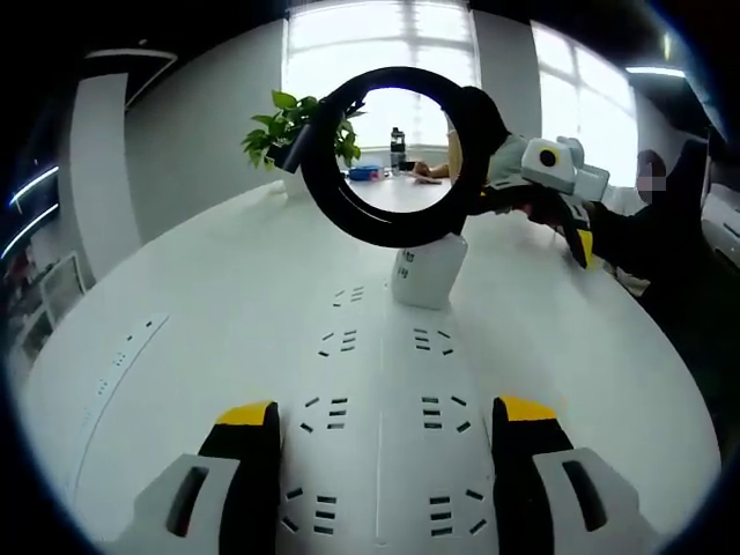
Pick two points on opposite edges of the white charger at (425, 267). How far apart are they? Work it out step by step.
Real size ≈ 3.7 cm
Endpoints: (396, 260), (457, 276)
Size in the image = √((457 - 396)² + (276 - 260)²) = 63 px
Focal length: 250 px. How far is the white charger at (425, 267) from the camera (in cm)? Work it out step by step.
Depth = focal length × real size / size in the image = 250 × 3.7 / 63 = 14.7 cm
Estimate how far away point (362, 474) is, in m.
0.065
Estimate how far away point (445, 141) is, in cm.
177.7
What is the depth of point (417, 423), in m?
0.082
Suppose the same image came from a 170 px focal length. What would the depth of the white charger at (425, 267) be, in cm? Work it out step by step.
Depth = focal length × real size / size in the image = 170 × 3.7 / 63 = 10.0 cm
